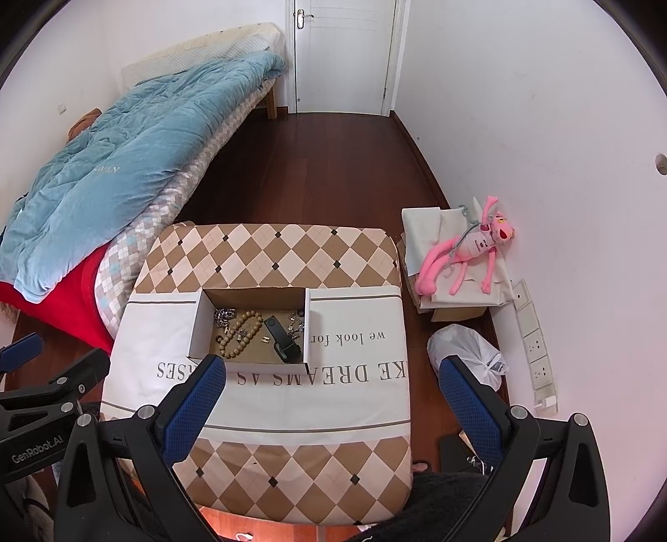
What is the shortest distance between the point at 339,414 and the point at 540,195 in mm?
785

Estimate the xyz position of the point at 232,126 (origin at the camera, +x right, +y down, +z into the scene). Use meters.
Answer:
(-0.469, -0.743, 0.991)

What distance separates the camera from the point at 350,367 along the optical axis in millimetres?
399

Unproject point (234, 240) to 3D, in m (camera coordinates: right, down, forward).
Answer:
(-0.213, -0.094, 0.532)

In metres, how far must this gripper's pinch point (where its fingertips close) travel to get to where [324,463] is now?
0.294

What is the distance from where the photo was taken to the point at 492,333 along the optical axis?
0.824m

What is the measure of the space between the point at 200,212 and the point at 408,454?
4.531 feet

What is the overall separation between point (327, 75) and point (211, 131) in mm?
1550

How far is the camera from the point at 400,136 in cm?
179.4

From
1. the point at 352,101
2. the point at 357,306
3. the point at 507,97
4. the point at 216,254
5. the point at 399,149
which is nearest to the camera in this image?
the point at 357,306

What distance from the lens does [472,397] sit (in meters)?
0.077

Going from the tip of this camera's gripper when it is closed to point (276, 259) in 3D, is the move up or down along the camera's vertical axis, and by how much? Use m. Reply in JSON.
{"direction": "up", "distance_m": 0.086}

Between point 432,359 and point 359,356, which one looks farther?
point 432,359

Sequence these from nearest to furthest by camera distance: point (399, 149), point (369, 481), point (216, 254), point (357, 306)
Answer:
1. point (369, 481)
2. point (357, 306)
3. point (216, 254)
4. point (399, 149)

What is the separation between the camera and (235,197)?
4.213 feet

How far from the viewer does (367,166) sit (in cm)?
148.5

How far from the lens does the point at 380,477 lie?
30.0 centimetres

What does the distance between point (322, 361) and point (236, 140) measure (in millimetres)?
1914

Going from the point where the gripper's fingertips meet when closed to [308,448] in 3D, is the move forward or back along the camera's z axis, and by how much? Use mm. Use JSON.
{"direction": "forward", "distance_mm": 195}

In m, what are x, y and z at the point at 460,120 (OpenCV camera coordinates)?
(0.607, -0.765, 0.917)

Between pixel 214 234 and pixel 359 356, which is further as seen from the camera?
pixel 214 234

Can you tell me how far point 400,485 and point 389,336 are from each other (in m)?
0.256

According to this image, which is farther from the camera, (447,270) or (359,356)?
(447,270)

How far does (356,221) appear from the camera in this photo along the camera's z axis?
3.981 feet

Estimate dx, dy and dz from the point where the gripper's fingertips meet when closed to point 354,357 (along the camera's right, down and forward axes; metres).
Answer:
(0.037, 0.083, 0.279)

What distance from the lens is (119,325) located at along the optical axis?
0.445 metres

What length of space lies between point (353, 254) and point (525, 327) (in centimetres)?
62.1
